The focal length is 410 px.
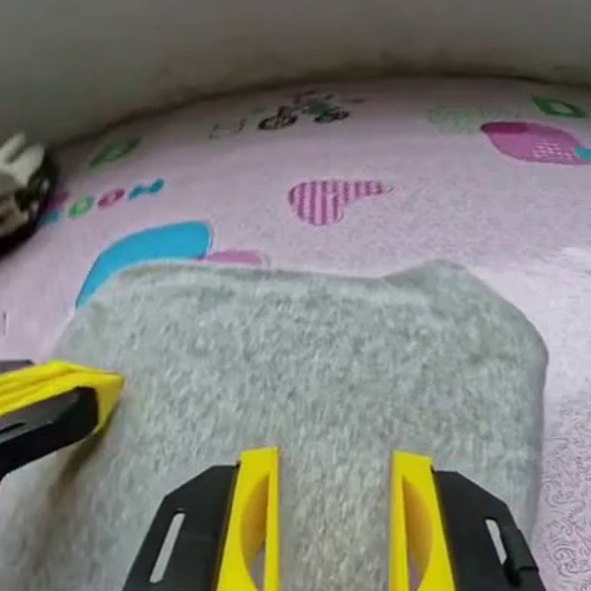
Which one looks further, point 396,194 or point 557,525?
point 396,194

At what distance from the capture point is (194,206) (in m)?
0.492

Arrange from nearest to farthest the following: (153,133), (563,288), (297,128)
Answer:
(563,288)
(297,128)
(153,133)

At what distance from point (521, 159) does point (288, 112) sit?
1.190ft

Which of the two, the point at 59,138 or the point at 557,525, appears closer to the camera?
the point at 557,525

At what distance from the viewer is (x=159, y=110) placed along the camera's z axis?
82.9 cm

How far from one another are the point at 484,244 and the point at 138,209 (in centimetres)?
40.8

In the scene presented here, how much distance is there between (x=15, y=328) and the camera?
419mm

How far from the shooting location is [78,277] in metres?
0.450

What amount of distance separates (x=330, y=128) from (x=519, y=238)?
33.3 cm

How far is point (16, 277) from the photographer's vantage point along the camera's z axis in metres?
0.505

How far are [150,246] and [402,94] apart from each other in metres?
0.479

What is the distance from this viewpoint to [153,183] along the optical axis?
576 mm

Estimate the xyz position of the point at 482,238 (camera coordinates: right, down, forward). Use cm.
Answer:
(16.8, -6.0, 36.3)

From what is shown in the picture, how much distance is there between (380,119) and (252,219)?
0.283 metres

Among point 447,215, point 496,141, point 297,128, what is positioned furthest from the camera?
point 297,128

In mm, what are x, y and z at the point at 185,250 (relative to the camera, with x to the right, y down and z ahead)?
(-111, -49, 428)

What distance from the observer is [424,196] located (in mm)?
425

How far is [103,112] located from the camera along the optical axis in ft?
2.690

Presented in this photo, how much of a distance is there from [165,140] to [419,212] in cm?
48.3

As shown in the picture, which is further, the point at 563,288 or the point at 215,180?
the point at 215,180

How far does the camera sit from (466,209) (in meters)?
0.399

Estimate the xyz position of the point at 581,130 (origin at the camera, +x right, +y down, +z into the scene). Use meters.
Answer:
(0.410, -0.289, 0.535)
